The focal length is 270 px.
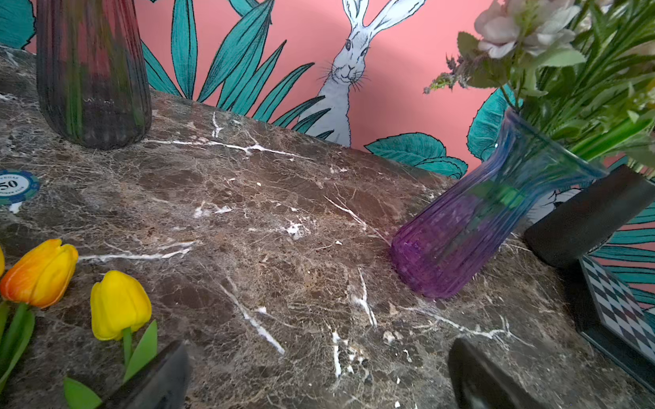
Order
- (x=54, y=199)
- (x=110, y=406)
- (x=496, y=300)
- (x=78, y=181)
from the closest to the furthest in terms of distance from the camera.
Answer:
(x=110, y=406) < (x=54, y=199) < (x=78, y=181) < (x=496, y=300)

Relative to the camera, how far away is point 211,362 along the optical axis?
8.28 inches

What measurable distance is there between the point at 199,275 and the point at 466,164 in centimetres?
74.3

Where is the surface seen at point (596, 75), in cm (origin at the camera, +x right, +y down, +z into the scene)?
(21.7, -9.8, 22.4)

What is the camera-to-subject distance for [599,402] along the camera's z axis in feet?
1.240

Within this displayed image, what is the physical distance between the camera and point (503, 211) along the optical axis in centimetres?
29.3

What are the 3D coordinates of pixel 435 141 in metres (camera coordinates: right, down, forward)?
(0.270, -0.151, 0.682)

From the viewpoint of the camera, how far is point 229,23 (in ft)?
1.359

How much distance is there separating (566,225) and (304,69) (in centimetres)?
60.2

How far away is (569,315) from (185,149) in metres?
0.698

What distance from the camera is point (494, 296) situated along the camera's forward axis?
44.2 centimetres

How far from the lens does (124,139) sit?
1.000 ft

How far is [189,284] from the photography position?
24.3cm

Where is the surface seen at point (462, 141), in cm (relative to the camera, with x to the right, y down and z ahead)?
(34.6, -15.4, 70.3)

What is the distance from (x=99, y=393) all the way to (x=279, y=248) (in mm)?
185

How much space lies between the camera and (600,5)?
0.206 meters

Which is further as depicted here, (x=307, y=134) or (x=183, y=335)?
(x=307, y=134)

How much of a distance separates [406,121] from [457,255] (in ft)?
1.263

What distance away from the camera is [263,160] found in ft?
1.367

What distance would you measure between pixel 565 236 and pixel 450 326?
40.3cm

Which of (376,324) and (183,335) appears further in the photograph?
(376,324)

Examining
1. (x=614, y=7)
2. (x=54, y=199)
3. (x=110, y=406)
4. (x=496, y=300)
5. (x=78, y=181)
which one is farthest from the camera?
(x=496, y=300)

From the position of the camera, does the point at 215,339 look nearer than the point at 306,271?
Yes
